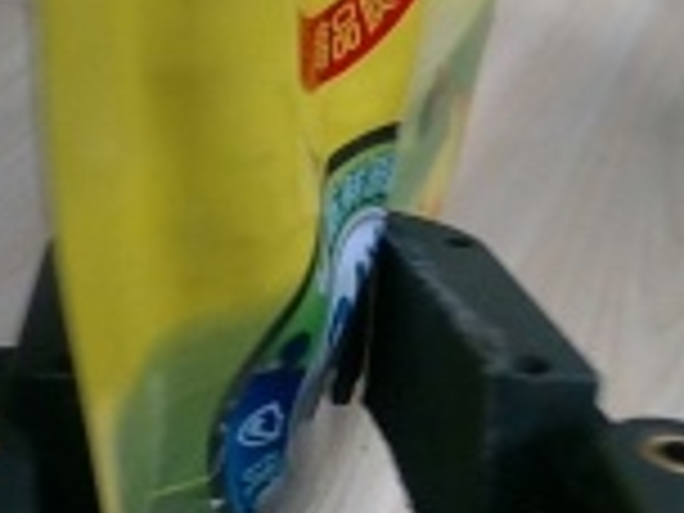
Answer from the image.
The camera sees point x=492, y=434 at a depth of 8 centimeters.
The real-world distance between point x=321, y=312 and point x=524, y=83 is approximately 25 centimeters.
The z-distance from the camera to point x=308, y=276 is 7 centimeters.
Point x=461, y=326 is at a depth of 9 centimeters.
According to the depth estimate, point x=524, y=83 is 32 centimeters from the camera.
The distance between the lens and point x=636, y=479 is 7 centimeters.
